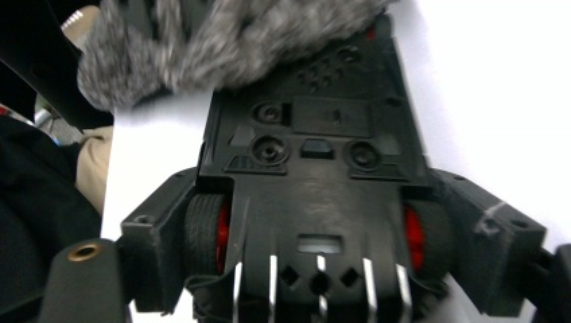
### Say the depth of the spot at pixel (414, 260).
6.9 cm

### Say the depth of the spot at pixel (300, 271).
6.2 cm

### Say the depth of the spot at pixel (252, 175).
7.3 cm

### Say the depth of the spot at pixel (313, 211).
6.8 cm

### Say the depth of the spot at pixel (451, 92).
12.7 cm

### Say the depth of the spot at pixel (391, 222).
6.7 cm

